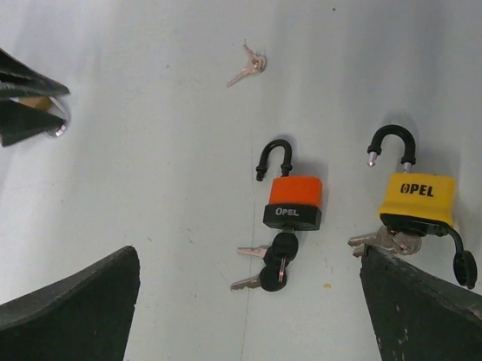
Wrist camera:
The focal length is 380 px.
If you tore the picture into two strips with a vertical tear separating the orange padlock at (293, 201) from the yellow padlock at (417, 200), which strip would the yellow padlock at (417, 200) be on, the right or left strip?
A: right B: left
A
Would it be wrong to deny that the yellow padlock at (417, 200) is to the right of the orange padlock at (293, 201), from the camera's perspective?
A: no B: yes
B
